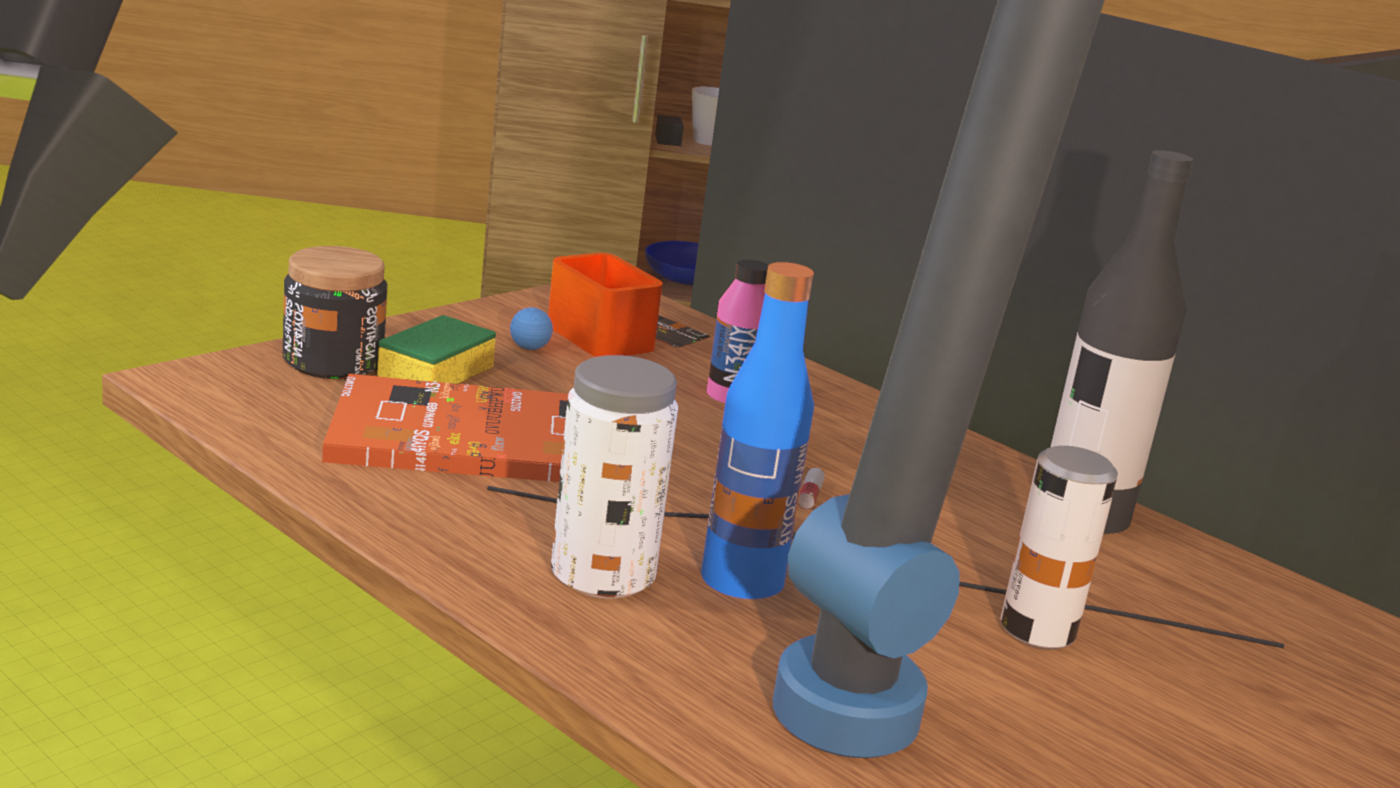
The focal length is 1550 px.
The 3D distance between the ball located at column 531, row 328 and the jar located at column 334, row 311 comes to 0.6 ft.
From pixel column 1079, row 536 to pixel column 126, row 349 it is 7.8 ft.
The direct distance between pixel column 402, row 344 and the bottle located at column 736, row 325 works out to 1.0 ft.
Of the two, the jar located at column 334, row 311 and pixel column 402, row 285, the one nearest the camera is the jar located at column 334, row 311.
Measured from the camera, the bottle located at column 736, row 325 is 4.5 ft away.
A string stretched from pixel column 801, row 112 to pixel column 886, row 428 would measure 2.8 ft.
